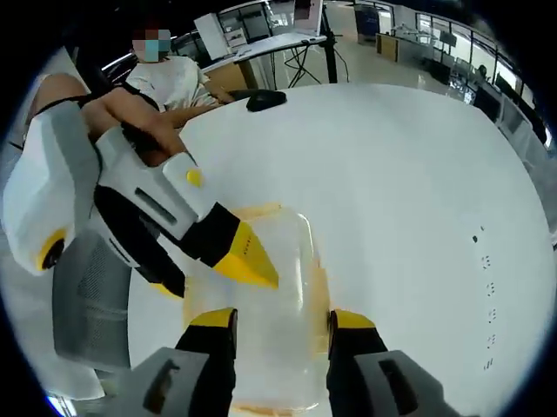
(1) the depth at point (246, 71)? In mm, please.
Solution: I'd say 1188 mm.
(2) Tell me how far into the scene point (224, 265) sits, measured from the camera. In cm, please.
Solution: About 9.3 cm from the camera.
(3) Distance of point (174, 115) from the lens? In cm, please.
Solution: 61.5 cm from the camera.
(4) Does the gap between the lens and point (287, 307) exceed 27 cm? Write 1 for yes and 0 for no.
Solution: 0
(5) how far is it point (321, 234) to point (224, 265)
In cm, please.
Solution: Roughly 14.7 cm in a straight line.
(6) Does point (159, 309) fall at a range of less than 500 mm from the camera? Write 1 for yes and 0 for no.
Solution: 1
